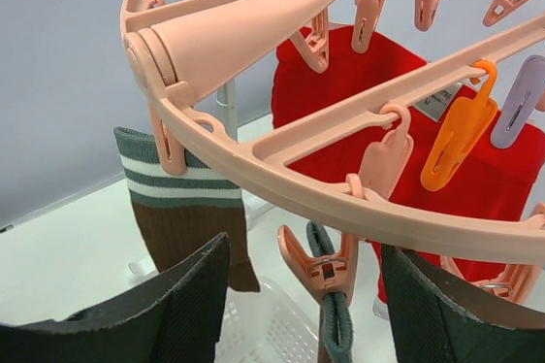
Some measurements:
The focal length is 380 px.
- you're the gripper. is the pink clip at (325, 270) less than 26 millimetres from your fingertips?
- yep
